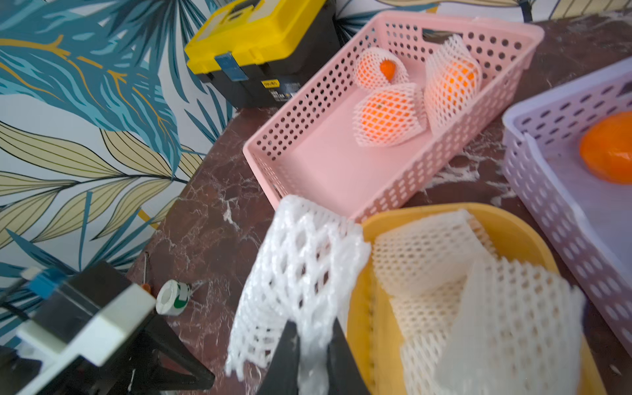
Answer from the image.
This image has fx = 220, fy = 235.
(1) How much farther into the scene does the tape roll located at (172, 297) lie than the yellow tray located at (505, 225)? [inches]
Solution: 8.0 in.
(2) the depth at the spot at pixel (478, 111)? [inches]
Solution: 10.2 in.
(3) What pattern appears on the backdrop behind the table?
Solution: Large tropical leaves
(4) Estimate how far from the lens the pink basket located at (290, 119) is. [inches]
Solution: 16.4 in.
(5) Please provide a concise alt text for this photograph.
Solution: A gripper holds a white foam net above a table with several coloured containers.
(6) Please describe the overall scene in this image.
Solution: A gripper is holding a white foam net near a yellow container that holds more white nets. A pink basket with net-wrapped orange items and a purple basket with an orange item also stand on a dark, marbled surface. A yellow and black toolbox sits at the back, near a backdrop patterned with leaves.
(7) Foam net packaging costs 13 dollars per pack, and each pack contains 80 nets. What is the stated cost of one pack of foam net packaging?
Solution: One pack of foam net packaging costs 13 dollars.
